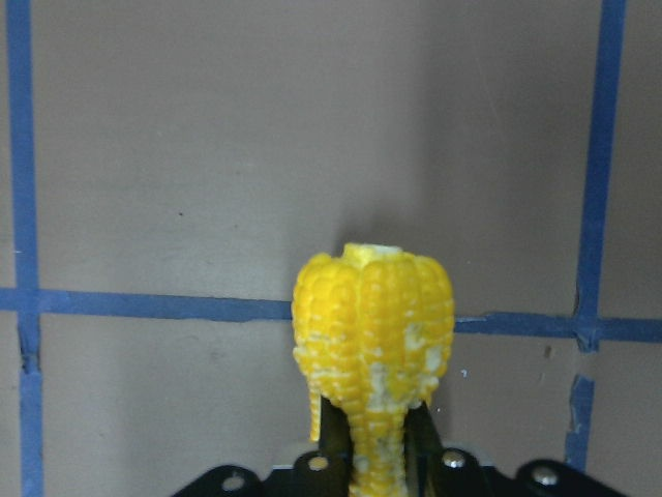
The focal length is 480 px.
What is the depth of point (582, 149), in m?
0.198
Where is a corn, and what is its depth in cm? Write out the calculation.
Pixel: (373, 321)
Edge pixels: (301, 370), (445, 370)
Apparent span = 445 − 301 = 144 px
True span ≈ 4.2 cm
Depth = focal length × true span ÷ apparent span = 480 × 4.2 ÷ 144 = 14.0 cm
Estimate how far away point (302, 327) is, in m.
0.143
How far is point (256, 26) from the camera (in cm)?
19.4
